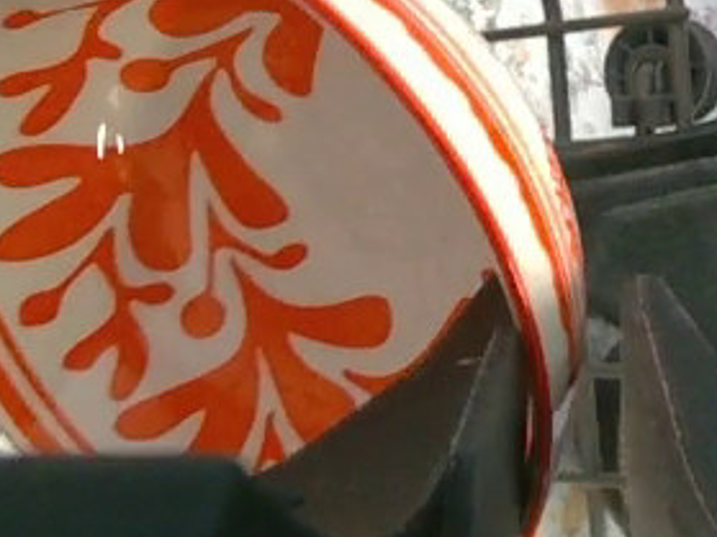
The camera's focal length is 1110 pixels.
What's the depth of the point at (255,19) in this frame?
It's 6.4 inches away.
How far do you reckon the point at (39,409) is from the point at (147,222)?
About 1.3 inches, straight-line.
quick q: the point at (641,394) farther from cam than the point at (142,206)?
no
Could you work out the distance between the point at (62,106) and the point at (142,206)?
roughly 0.8 inches
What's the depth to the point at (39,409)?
Looks like 7.4 inches.
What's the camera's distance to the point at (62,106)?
The point at (62,106) sits about 6.9 inches away.
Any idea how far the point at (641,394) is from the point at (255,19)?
About 3.4 inches, straight-line.
